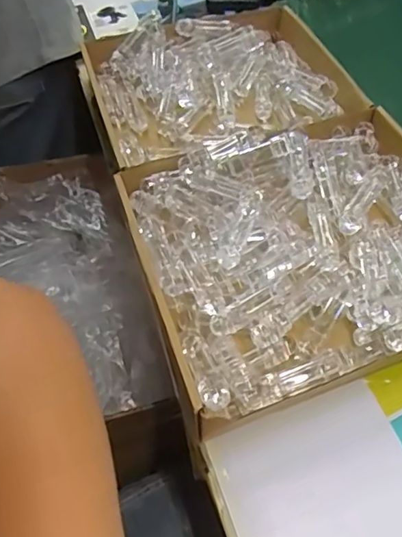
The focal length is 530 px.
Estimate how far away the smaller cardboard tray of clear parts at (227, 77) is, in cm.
68.4
